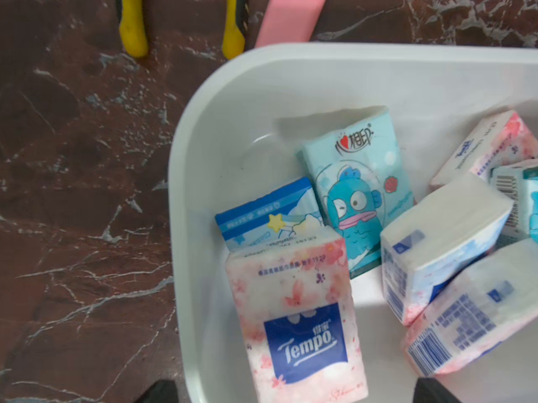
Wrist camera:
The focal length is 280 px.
Could a parallel gripper set to 3 inches close around the blue label at pixel <308, 343>? Reply YES or NO.

YES

